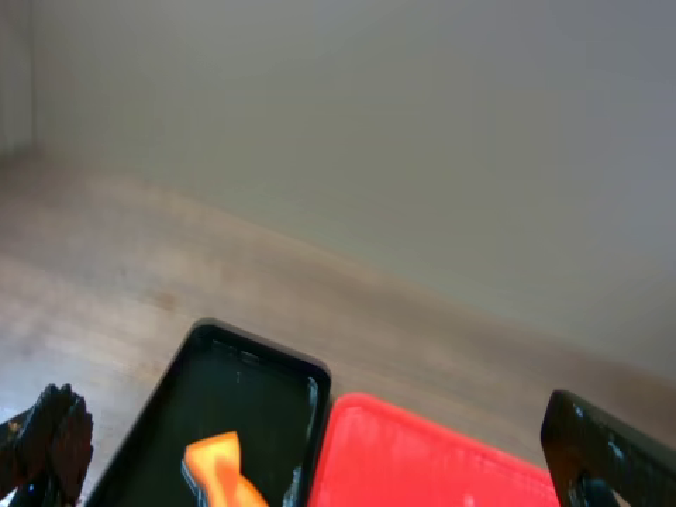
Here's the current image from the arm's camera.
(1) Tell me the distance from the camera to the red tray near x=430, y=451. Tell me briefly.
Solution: Roughly 0.580 metres from the viewpoint.
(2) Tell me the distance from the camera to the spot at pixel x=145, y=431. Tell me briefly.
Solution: Roughly 0.465 metres from the viewpoint.
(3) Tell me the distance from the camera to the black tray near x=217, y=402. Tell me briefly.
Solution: Roughly 0.528 metres from the viewpoint.
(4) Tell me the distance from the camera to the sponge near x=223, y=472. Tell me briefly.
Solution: Roughly 0.437 metres from the viewpoint.
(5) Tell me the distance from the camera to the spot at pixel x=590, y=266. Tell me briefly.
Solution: Roughly 0.792 metres from the viewpoint.
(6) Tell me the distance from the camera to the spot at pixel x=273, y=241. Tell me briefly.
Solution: Roughly 0.811 metres from the viewpoint.
